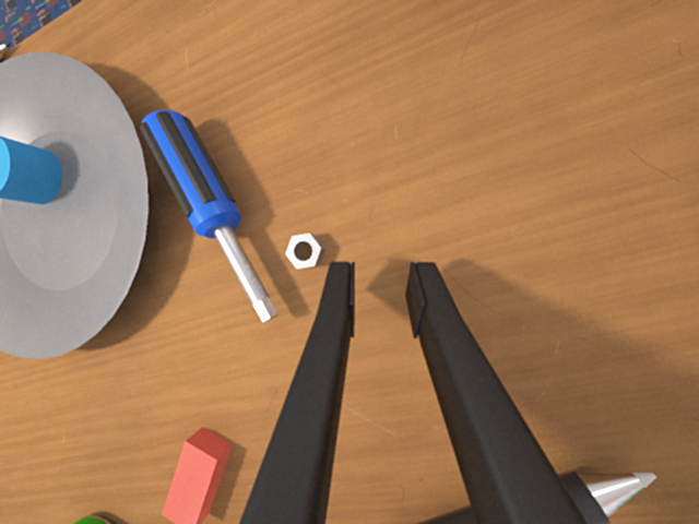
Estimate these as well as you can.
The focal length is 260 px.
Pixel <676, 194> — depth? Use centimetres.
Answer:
10.1 centimeters
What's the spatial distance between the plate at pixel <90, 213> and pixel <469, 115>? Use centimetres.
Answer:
22.4 centimeters
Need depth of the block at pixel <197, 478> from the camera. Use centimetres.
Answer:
13.6 centimeters
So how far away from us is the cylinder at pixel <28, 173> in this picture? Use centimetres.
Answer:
15.0 centimeters
